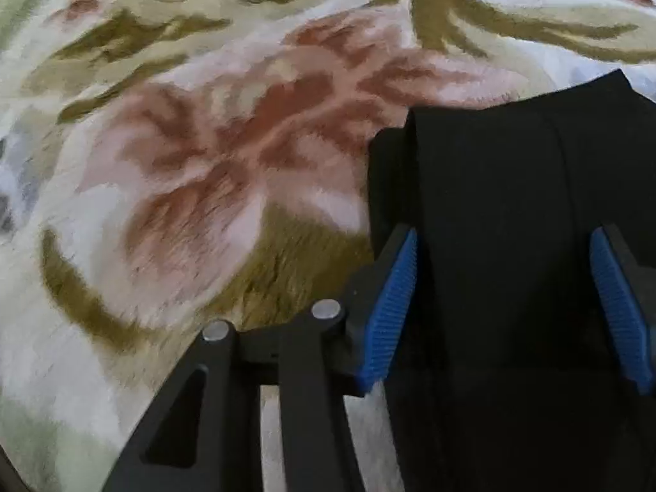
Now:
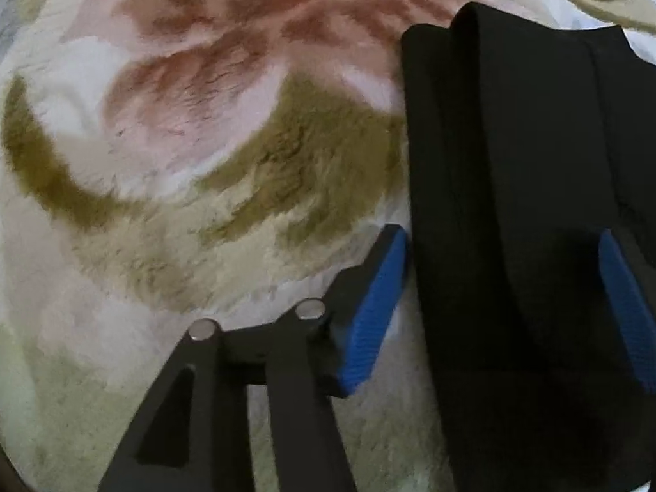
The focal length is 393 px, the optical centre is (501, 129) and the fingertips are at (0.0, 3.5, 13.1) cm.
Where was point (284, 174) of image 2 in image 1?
[265, 301]
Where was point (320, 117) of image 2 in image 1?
[292, 246]
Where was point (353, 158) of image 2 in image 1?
[322, 283]
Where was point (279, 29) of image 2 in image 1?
[256, 157]
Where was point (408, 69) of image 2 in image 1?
[372, 183]
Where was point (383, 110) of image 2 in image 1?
[352, 230]
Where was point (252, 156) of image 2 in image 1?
[240, 286]
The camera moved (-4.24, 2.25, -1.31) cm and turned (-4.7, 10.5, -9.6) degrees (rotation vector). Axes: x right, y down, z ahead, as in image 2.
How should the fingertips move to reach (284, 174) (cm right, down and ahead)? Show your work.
Same point in image 1: (265, 301)
Lens distortion: too large to triangulate
Depth by eye ≈ 11.2 cm
Right of the camera ≈ -7.0 cm
Down from the camera ≈ 1.4 cm
From the fingertips = (right, down, depth) − fingertips = (-7.0, 1.4, 11.2) − (0.0, 3.5, 13.1) = (-7.0, -2.1, -1.9) cm
Would the fingertips close on that exact spot? no
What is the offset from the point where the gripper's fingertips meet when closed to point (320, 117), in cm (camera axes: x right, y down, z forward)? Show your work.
Same point in image 1: (292, 246)
Lens distortion: too large to triangulate
Depth by eye ≈ 12.8 cm
Right of the camera ≈ -6.4 cm
Down from the camera ≈ -0.4 cm
From the fingertips = (right, down, depth) − fingertips = (-6.4, -0.4, 12.8) − (0.0, 3.5, 13.1) = (-6.4, -3.9, -0.3) cm
Would the fingertips close on that exact spot? no
